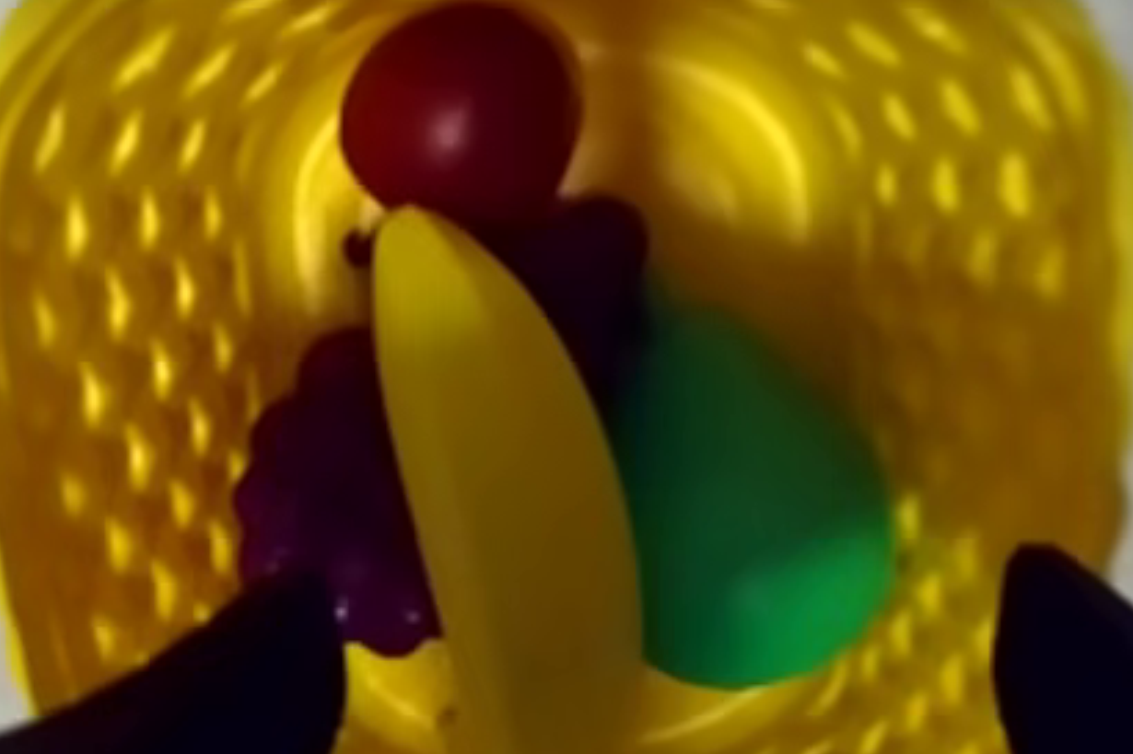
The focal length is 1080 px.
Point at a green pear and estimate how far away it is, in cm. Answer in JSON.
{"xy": [761, 509], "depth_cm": 20.8}
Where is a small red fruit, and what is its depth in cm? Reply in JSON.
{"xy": [460, 103], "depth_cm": 19.6}
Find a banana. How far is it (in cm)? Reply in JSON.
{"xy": [501, 553], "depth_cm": 16.6}
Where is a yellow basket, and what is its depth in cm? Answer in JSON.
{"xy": [111, 164], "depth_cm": 16.4}
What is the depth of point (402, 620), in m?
0.211
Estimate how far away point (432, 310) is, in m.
0.167
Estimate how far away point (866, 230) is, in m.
0.238
